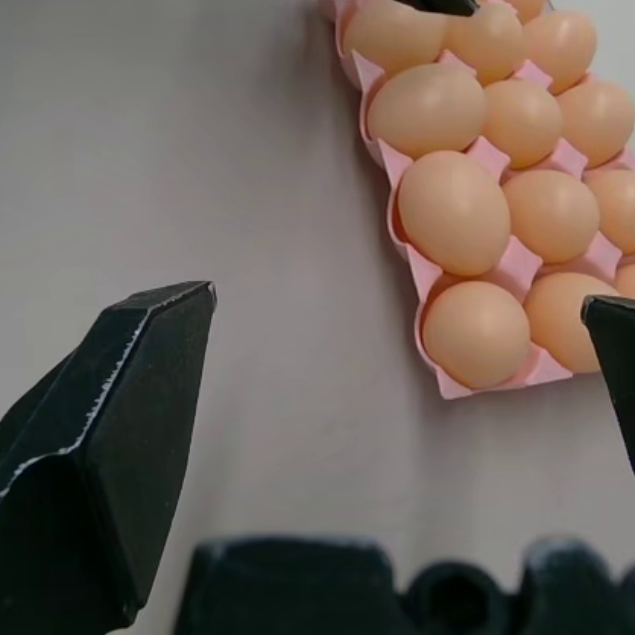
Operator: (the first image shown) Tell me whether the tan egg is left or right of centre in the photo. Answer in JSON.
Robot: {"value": "right"}
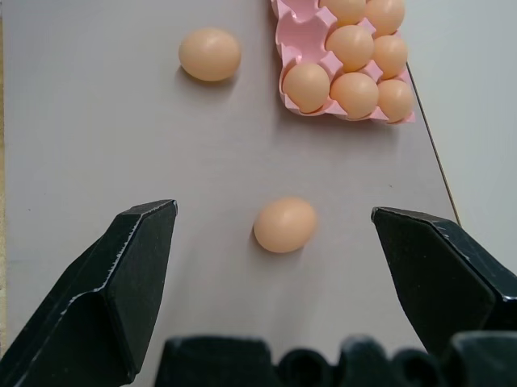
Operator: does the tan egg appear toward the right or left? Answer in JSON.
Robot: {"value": "right"}
